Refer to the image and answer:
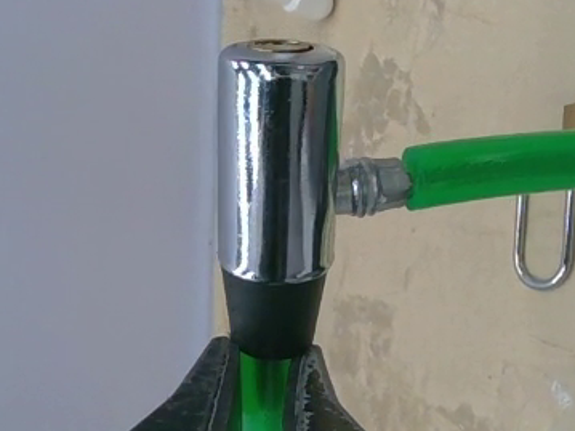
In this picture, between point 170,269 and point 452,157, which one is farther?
point 170,269

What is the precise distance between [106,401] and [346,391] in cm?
29.9

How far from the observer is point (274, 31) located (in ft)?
2.55

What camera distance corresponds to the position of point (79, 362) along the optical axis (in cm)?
75.3

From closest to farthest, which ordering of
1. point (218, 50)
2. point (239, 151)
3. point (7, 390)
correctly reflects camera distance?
point (239, 151)
point (7, 390)
point (218, 50)

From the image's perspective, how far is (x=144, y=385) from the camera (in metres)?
0.80

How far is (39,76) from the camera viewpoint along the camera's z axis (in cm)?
76.2

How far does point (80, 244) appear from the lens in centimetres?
76.9

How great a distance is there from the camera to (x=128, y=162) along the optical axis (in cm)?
81.3

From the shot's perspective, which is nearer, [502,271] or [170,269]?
[502,271]

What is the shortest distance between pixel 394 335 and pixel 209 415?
49.7cm

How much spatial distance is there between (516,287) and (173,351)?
46.0 cm

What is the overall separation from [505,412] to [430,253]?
139 mm

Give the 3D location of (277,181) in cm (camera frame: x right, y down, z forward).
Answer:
(-0.2, -0.5, 11.4)

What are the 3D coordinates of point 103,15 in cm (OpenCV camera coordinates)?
(-21.4, -23.2, 81.5)

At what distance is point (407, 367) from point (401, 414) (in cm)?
3.9

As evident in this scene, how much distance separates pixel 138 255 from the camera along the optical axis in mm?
807

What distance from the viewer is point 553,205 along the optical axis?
1.556ft

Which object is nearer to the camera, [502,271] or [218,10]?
[502,271]

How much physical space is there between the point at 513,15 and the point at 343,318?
0.29 meters

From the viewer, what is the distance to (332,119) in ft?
0.38

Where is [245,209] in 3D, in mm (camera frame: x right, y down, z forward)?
(-7, -1, 117)

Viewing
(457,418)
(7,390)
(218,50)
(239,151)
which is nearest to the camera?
(239,151)
